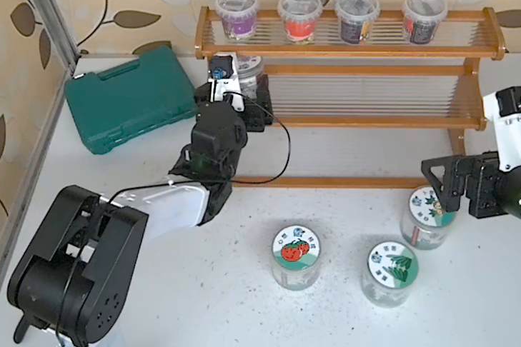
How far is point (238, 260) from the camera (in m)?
0.925
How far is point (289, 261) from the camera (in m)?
0.835
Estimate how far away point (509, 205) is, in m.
0.568
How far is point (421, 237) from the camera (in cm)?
89.9
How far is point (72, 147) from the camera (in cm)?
107.5
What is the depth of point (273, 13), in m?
0.819
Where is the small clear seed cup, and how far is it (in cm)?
(357, 9), 81.9 cm
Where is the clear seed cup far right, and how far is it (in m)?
(424, 11), 0.811 m
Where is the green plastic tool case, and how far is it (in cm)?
(114, 107), 110.2 cm
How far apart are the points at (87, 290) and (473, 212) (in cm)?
40.4
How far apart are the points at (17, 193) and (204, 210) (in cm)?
57.2
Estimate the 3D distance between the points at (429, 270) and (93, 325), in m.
0.633
